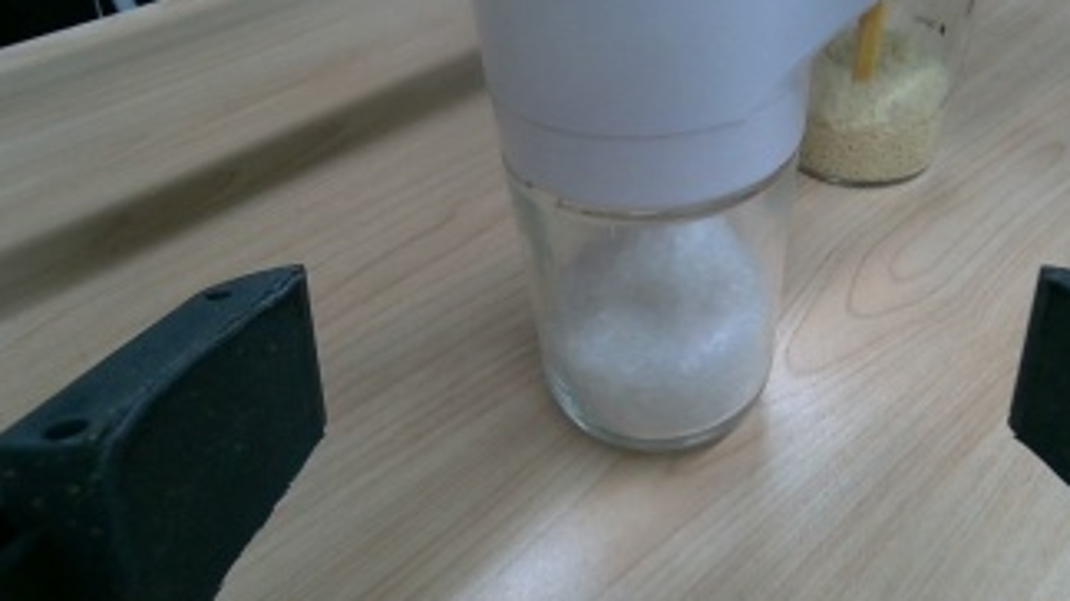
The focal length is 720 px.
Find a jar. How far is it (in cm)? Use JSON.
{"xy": [655, 282], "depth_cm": 13.9}
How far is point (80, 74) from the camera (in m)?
0.37
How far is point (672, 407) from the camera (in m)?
0.16
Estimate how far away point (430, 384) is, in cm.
20.3
